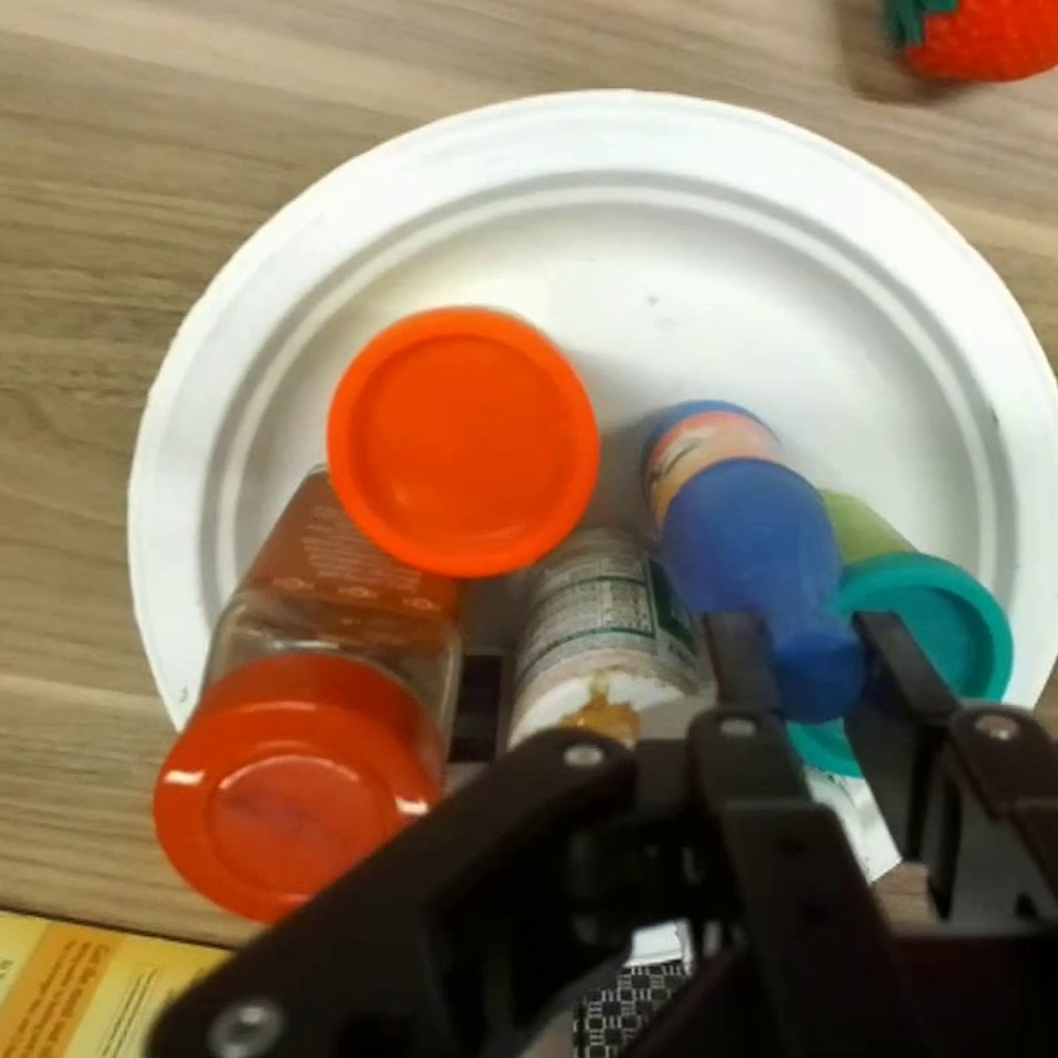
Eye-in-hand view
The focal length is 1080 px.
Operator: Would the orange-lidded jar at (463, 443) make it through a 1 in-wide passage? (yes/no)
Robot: No
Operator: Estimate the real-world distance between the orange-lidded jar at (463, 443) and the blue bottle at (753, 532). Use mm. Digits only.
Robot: 57
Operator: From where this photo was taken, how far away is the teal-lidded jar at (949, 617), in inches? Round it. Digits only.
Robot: 8
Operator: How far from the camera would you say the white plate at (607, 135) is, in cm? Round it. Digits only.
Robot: 22
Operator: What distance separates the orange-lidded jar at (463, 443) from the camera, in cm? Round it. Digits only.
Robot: 20
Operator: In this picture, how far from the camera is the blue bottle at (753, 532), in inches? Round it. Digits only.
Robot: 7
